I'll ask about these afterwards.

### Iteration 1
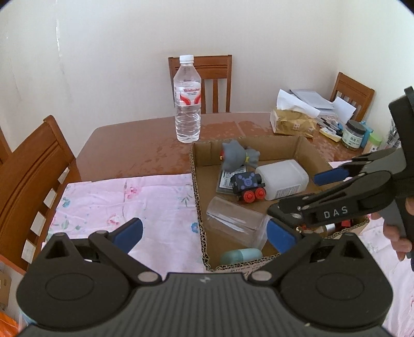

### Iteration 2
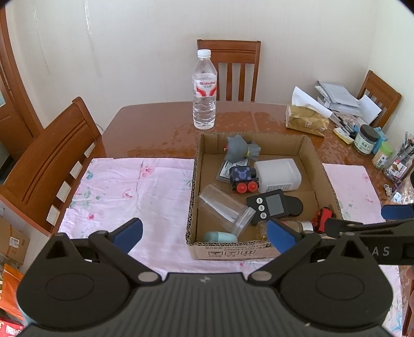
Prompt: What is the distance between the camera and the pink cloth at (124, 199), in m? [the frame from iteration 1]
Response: 0.343 m

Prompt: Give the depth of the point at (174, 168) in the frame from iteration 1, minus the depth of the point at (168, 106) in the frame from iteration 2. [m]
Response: -0.215 m

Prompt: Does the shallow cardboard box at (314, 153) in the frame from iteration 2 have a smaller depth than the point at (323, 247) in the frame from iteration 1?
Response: no

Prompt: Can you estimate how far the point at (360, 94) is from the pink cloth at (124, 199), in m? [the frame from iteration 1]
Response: 1.490 m

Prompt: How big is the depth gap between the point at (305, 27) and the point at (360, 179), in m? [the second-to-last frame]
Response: 0.794 m

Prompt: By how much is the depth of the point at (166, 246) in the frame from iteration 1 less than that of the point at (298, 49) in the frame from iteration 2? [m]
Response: 0.694 m

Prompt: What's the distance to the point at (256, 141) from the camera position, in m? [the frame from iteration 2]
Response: 0.416 m

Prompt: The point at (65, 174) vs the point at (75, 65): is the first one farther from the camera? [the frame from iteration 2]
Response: no

